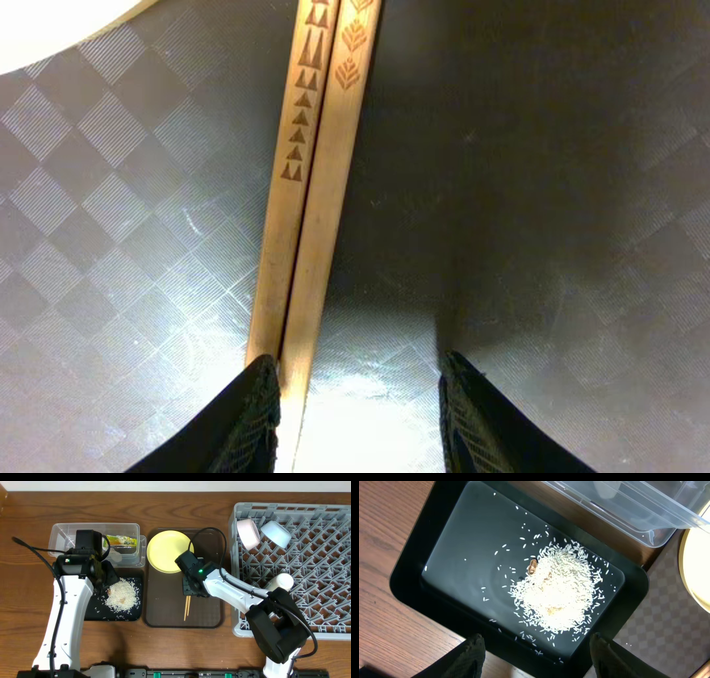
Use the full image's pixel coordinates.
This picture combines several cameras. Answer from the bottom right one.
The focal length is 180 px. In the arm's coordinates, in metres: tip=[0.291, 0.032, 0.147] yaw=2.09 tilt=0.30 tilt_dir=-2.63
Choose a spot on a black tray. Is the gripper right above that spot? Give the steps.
Black tray: at (408, 575)
Where the gripper would land: (535, 587)
Error right in the image ≈ -0.167 m
Error up in the image ≈ 0.018 m
Image right, in the arm's axes = (cos(yaw), sin(yaw)) = (cos(2.09), sin(2.09)) = (-0.496, 0.868)
Image up, in the arm's axes = (-sin(yaw), cos(yaw)) = (-0.868, -0.496)
Move = error right × image right + error up × image up = -0.167 × (-0.496, 0.868) + 0.018 × (-0.868, -0.496) = (0.067, -0.154) m
New position = tip + move = (0.291, 0.032) + (0.067, -0.154) = (0.358, -0.122) m
Distance to move = √(0.067² + (-0.154)²) = 0.168 m
Lined up (within 0.02 m)? 0.168 ≥ 0.02, so no
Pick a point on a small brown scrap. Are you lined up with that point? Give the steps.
Small brown scrap: at (531, 567)
Where the gripper would land: (535, 587)
Error right in the image ≈ -0.005 m
Error up in the image ≈ 0.028 m
Image right, in the arm's axes = (cos(yaw), sin(yaw)) = (cos(2.09), sin(2.09)) = (-0.496, 0.868)
Image up, in the arm's axes = (-sin(yaw), cos(yaw)) = (-0.868, -0.496)
Move = error right × image right + error up × image up = -0.005 × (-0.496, 0.868) + 0.028 × (-0.868, -0.496) = (-0.022, -0.018) m
New position = tip + move = (0.291, 0.032) + (-0.022, -0.018) = (0.269, 0.014) m
Distance to move = √((-0.022)² + (-0.018)²) = 0.028 m
Lined up (within 0.02 m)? 0.028 ≥ 0.02, so no
